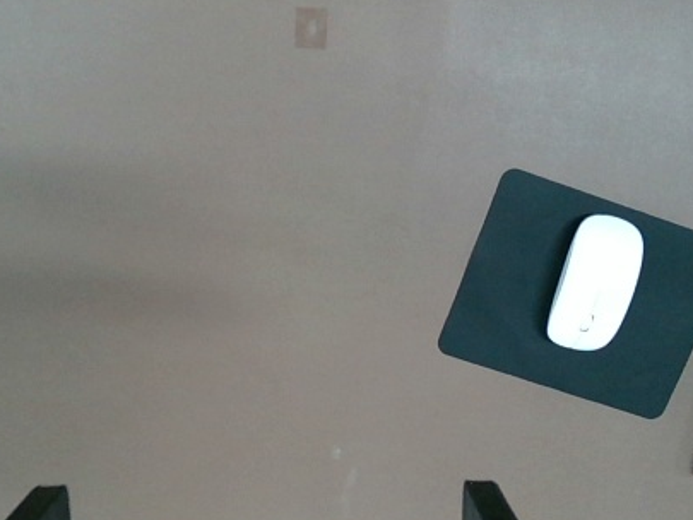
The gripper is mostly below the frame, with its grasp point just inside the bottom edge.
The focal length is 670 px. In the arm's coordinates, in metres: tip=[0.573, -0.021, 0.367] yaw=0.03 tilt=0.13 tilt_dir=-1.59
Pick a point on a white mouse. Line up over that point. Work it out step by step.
White mouse: pixel (601, 272)
Spot straight below the gripper: (301, 223)
Gap right in the image ≈ 0.237 m
Gap up in the image ≈ -0.040 m
Image right, in the arm's axes = (cos(yaw), sin(yaw)) = (cos(0.03), sin(0.03)) = (1.000, 0.030)
Image up, in the arm's axes = (-sin(yaw), cos(yaw)) = (-0.030, 1.000)
Move = gap right × image right + gap up × image up = 0.237 × (1.000, 0.030) + (-0.040) × (-0.030, 1.000) = (0.238, -0.033) m
New position = tip + move = (0.573, -0.021) + (0.238, -0.033) = (0.811, -0.054) m
Length of the move = √(0.238² + (-0.033)²) = 0.240 m
Lined up already (within 0.02 m)? 0.240 ≥ 0.02, so no
